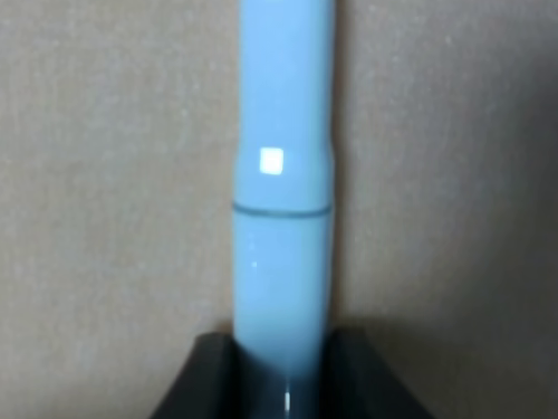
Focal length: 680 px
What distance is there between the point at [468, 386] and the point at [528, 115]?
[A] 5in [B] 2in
B
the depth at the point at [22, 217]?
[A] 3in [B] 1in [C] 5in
C
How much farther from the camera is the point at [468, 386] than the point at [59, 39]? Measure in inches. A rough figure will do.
1in.
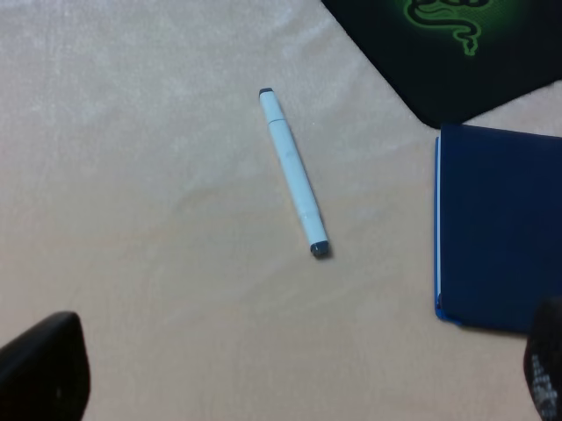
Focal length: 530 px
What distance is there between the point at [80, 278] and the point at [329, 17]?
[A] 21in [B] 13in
B
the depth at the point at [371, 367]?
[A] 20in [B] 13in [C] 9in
B
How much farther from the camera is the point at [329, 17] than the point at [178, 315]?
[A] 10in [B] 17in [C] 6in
C
